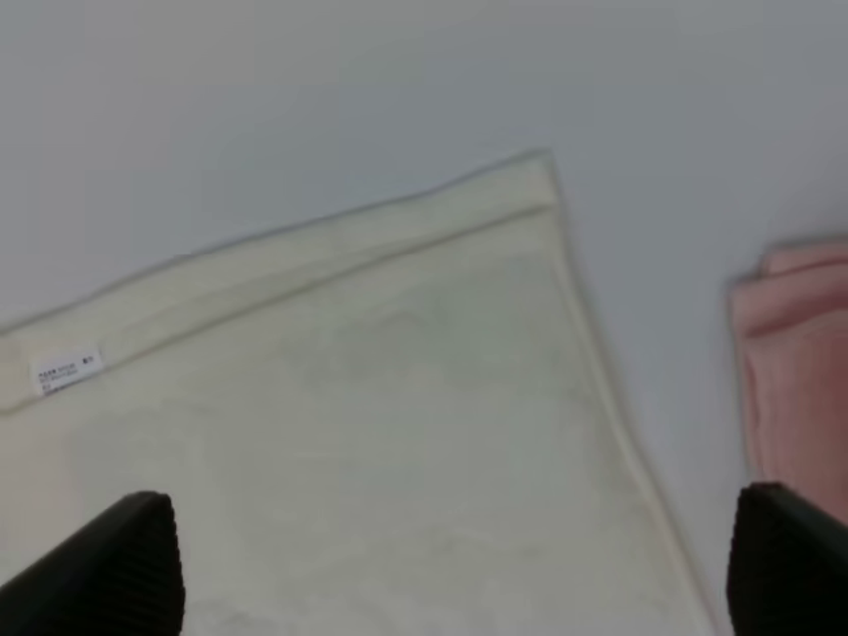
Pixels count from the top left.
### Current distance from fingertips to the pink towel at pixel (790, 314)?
20.4 cm

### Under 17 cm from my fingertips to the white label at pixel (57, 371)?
No

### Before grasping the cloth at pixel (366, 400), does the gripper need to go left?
Yes

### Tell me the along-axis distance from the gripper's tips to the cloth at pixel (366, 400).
16.2 cm

